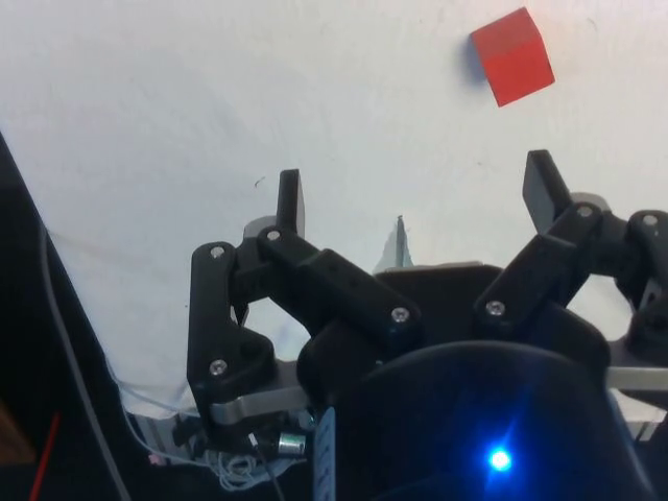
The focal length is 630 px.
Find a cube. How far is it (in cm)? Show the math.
Position in the image: (513, 55)
Opposite edges: (497, 20), (529, 94)
Size in pixels = √((529 − 497)² + (94 − 20)²) = 81 px
True size ≈ 6.8 cm
Distance from the camera = focal length × true size ÷ size in pixels = 630 × 6.8 ÷ 81 = 52.9 cm
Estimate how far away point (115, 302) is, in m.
0.768
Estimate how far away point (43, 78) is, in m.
0.564
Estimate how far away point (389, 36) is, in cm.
54.6
